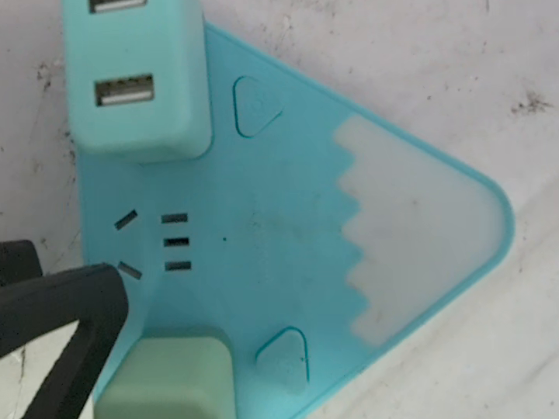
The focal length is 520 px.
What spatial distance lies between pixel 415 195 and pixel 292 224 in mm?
32

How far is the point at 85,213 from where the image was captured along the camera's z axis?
14.6 centimetres

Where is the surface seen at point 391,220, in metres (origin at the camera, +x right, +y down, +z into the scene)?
(0.027, 0.002, 0.149)

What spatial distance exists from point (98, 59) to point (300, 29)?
0.339ft

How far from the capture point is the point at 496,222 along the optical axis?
0.150 metres

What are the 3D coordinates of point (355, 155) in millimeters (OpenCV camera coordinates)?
(19, -14, 148)

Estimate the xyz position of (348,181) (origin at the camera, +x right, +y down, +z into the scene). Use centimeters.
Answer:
(1.7, -0.8, 14.8)

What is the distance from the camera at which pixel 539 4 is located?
0.681ft

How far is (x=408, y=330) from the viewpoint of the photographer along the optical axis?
151 mm

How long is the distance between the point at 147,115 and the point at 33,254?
81 mm

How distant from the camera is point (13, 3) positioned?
0.165 metres

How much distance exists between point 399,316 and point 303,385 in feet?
0.100

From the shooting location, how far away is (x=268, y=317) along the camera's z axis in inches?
5.85

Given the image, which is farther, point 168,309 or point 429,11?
point 429,11

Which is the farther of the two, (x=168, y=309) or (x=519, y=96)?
(x=519, y=96)

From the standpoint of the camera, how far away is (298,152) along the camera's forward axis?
0.147 metres

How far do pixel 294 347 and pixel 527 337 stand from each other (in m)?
0.100

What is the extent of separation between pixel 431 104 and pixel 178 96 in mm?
122

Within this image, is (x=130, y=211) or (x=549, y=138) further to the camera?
(x=549, y=138)

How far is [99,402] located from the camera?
0.361 ft

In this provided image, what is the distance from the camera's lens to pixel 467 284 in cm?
15.1
